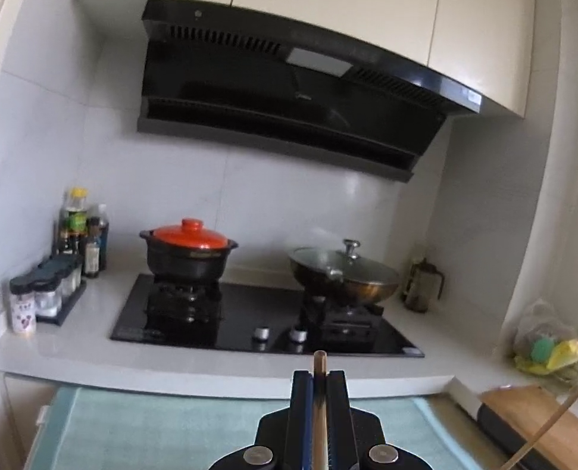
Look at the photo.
The distance between the lens and point [429, 16] is 79.4 centimetres.
Relative to the camera, point [40, 93] sits at a depth of 63.0 centimetres.
The estimated depth of point [68, 103] from the camera is 81.9 centimetres.
For point [255, 233] versus point [25, 109], closer to the camera is point [25, 109].
